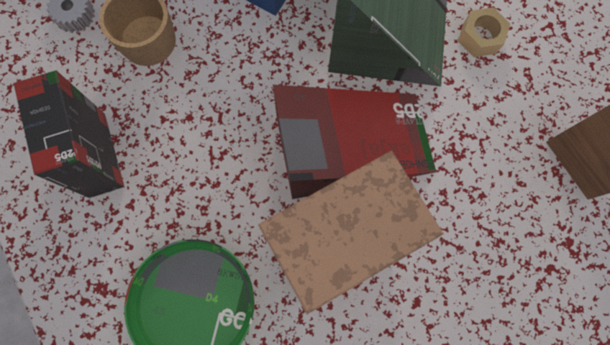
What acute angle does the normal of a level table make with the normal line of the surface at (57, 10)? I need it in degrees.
1

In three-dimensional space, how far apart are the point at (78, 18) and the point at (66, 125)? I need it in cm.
10.6

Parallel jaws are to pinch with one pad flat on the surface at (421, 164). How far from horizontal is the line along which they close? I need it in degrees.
60

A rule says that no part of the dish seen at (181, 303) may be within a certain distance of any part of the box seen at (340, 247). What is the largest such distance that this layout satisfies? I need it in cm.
1.8

